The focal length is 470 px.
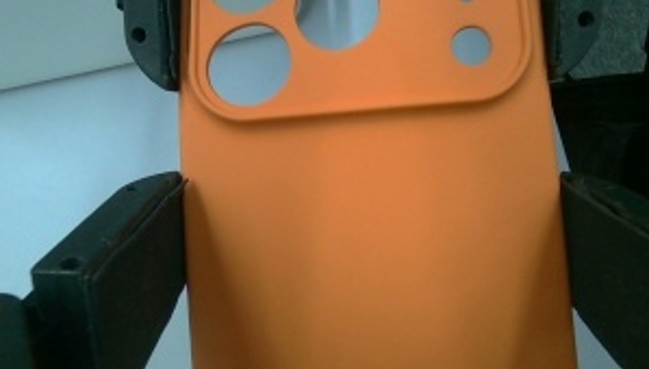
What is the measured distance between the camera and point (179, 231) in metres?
0.092

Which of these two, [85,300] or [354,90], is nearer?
[85,300]

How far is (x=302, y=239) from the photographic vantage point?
98mm

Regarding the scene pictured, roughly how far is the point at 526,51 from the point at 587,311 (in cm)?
5.0

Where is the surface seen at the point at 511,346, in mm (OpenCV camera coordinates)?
(34, 30, 87)

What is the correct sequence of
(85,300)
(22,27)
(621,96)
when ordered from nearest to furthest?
1. (85,300)
2. (22,27)
3. (621,96)

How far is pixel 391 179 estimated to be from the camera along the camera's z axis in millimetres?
96

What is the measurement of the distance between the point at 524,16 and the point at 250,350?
89mm

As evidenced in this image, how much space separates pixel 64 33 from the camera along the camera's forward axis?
0.897ft

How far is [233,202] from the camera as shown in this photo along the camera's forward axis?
9.9 centimetres

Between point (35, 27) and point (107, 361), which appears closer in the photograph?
point (107, 361)

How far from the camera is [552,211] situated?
86mm

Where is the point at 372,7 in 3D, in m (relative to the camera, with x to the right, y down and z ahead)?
(0.028, -0.105, 0.278)

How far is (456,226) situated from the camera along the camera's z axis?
96 mm

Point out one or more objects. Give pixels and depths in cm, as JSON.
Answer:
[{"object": "case", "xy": [367, 270], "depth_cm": 9.8}]

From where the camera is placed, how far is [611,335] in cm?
7.3

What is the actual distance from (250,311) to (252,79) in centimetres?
20.0

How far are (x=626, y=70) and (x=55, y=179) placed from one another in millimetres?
1000
